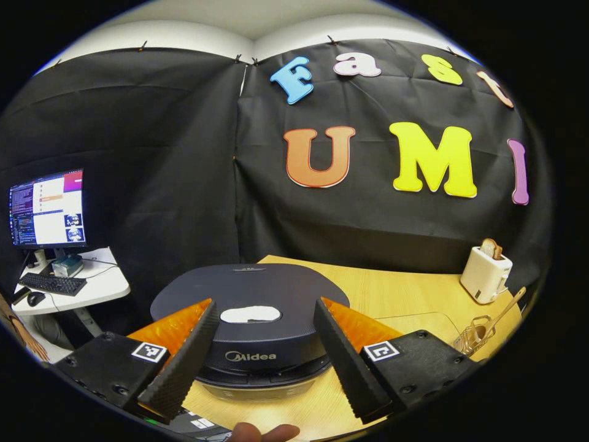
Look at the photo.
Q: How far off is point [153, 95] from whoever took this picture, in cm? Reply in plain English.
A: The depth at point [153, 95] is 51.4 cm.
Q: Estimate the camera's range to point [203, 180]. Answer in cm. Reply in plain English.
A: From the look of it, point [203, 180] is 79.5 cm from the camera.
Q: Can you tell how far point [205, 83] is from the camera, in cm? Reply in plain English.
A: The camera sees point [205, 83] at a depth of 67.5 cm.
Q: How much farther off is point [178, 269] than point [110, 229], in cm? Reply in plain English.
A: The additional distance from the camera to point [178, 269], beyond point [110, 229], is 23.1 cm.
Q: How far does point [284, 219] lie from the point of view of this shot, in cm? Reply in plain English.
A: From where the picture was taken, point [284, 219] is about 79.4 cm away.
Q: how far apart point [203, 180] and point [178, 269]
Answer in cm. Reply in plain English.
A: The segment joining point [203, 180] and point [178, 269] has a length of 49.8 cm.
Q: Tell me the distance between the camera and point [308, 259]. Answer in cm. Reply in plain English.
A: The distance between the lens and point [308, 259] is 79.6 cm.
